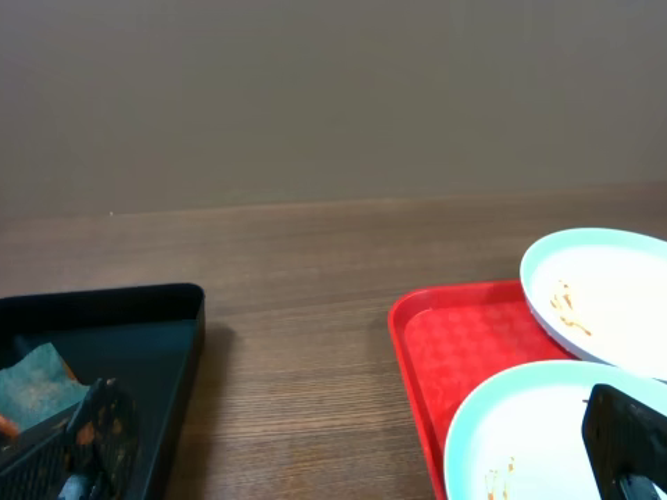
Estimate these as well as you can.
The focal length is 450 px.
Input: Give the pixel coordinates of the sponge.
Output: (28, 389)
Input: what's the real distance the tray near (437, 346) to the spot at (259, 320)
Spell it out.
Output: fifteen centimetres
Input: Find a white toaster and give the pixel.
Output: no white toaster in view
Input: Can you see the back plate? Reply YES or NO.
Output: YES
